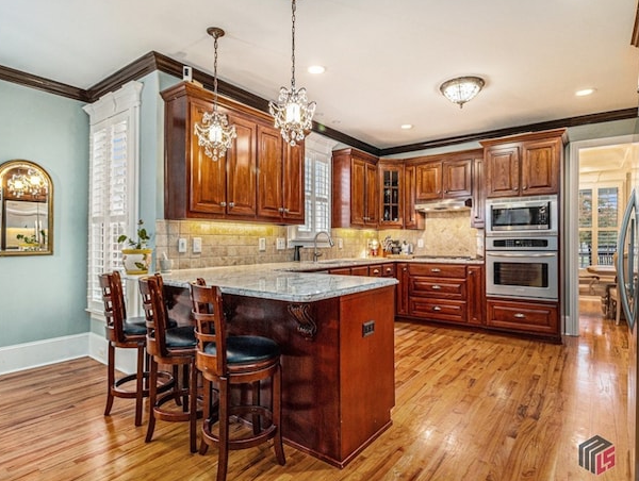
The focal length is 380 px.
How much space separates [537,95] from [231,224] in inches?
139

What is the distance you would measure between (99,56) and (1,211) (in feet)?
5.45

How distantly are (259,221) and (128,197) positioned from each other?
3.98 feet

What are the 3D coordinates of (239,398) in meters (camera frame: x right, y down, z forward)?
(-0.54, 1.06, 2.53)

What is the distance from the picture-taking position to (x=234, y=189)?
11.7ft

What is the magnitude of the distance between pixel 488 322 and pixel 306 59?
3.80 metres

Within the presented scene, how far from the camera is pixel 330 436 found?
6.63ft

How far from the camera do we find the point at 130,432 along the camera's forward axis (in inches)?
92.7

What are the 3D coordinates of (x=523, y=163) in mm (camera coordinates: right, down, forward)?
(2519, -951, 4624)

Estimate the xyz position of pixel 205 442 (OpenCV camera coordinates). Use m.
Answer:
(-0.63, 1.11, 2.07)

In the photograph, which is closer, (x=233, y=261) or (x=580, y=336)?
(x=233, y=261)

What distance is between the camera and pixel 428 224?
20.0 ft

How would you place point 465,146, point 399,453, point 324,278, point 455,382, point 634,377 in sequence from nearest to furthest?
1. point 634,377
2. point 399,453
3. point 324,278
4. point 455,382
5. point 465,146

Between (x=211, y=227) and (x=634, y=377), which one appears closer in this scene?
(x=634, y=377)

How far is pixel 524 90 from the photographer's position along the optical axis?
3.90 meters

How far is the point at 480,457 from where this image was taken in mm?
2061

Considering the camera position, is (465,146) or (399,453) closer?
(399,453)

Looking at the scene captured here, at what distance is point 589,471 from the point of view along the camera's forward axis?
192 centimetres

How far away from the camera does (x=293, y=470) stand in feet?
6.41

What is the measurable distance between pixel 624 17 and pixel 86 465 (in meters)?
4.42

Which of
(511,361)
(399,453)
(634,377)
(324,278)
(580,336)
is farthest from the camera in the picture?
(580,336)

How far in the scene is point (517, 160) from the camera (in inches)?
184

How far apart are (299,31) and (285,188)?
164 cm
